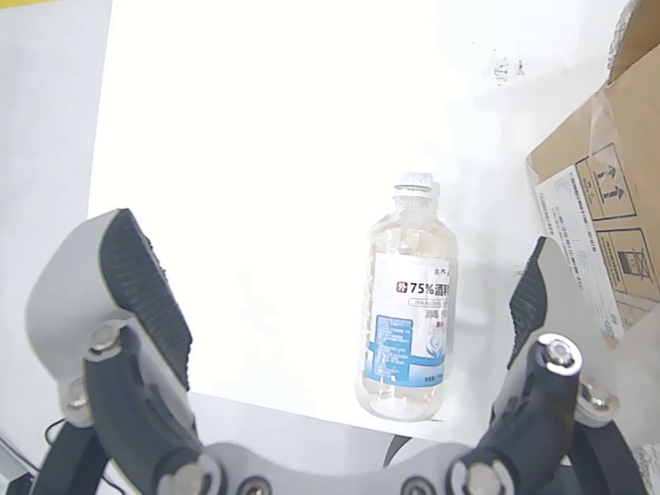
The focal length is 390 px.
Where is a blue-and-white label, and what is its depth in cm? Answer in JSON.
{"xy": [411, 288], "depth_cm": 26.9}
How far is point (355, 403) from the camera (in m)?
0.335
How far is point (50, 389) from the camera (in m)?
1.119
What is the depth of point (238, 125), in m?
0.373
